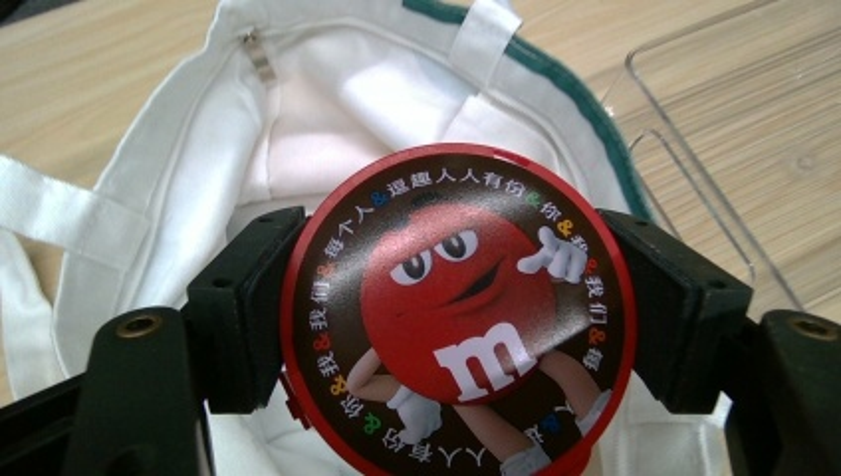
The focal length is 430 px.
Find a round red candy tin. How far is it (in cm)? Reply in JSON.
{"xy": [459, 320], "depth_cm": 8.1}
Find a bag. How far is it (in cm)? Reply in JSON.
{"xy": [326, 84], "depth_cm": 24.2}
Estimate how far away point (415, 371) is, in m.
0.079
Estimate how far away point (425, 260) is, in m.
0.083
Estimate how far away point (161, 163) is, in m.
0.191
